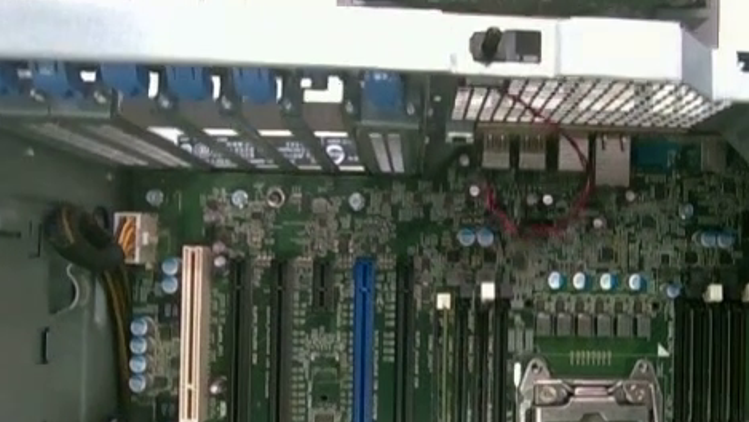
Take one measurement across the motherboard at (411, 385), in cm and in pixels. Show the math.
Real span: about 31.4 cm
Endpoints: (133, 400), (746, 369)
Span in the image = sqrt((746 - 133)^2 + (400 - 369)^2) = 614 px
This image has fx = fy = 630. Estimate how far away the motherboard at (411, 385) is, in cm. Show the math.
Depth = focal length * real span / span in the image = 630 * 31.4 / 614 = 32.2 cm
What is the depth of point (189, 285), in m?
0.302
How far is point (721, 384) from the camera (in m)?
0.328
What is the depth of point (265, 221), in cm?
31.8
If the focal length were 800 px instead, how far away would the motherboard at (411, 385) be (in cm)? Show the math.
Depth = focal length * real span / span in the image = 800 * 31.4 / 614 = 40.9 cm
